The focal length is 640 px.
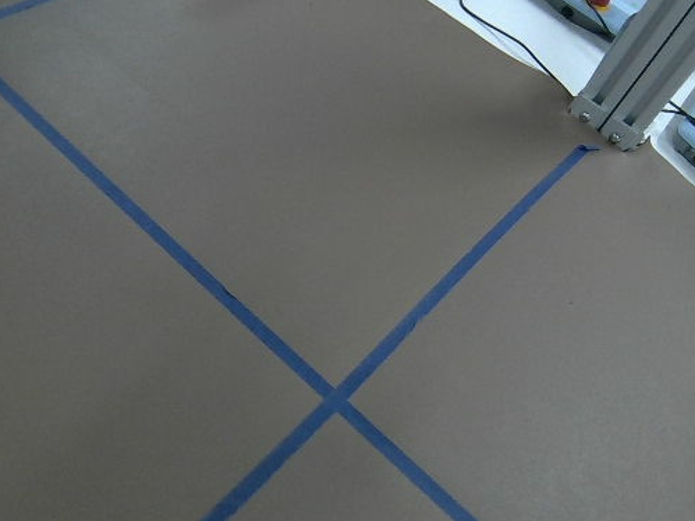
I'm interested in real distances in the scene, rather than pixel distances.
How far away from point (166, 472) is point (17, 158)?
0.778 feet

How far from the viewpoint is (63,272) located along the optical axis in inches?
15.05

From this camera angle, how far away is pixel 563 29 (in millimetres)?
904

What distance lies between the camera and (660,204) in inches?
21.97

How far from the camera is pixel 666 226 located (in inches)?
21.35

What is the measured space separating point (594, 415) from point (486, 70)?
1.121ft

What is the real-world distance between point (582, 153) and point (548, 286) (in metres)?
0.162

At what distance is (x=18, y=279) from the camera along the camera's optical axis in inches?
14.67

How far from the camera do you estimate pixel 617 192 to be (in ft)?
1.813

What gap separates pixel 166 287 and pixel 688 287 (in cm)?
39.2

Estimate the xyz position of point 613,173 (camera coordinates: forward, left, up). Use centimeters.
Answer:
(56.6, -23.0, 7.5)

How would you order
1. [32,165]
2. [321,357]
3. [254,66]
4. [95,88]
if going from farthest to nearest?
[254,66], [95,88], [32,165], [321,357]

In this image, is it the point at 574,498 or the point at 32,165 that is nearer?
the point at 574,498

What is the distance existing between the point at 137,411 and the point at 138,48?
309 millimetres

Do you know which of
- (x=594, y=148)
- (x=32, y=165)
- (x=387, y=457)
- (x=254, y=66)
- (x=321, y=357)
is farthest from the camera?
(x=594, y=148)

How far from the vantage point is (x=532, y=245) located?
49.2cm

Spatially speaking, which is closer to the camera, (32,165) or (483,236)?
(32,165)

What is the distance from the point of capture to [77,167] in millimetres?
430

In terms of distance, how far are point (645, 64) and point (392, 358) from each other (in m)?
0.333

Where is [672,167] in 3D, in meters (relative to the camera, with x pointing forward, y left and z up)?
(0.590, -0.292, 0.083)

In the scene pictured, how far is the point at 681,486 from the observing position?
1.314 ft

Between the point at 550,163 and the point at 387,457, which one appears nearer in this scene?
the point at 387,457

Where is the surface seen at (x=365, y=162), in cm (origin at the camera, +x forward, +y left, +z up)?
(50.1, -1.4, 7.6)
